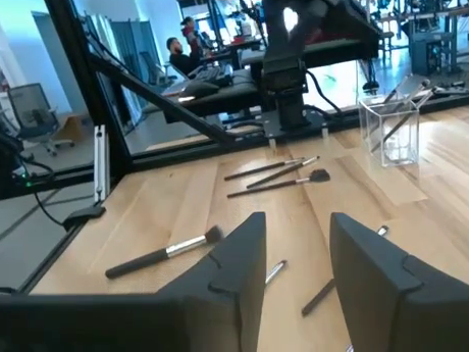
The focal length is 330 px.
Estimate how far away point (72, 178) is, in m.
0.663
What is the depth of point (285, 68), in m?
0.617
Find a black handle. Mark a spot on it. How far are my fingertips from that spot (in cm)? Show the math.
Where the fingertips would meet: pixel (301, 227), depth ≈ 10.9 cm
Black handle: pixel (146, 260), depth ≈ 36.8 cm
Forward = object depth - fingertip depth = 36.8 - 10.9 = 25.9 cm
Right of the fingertips ≈ -14.7 cm
Down from the fingertips ≈ 8.1 cm
Distance = √(forward² + right² + down²) = √(25.9² + (-14.7)² + 8.1²) = 30.9 cm
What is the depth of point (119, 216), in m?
0.500
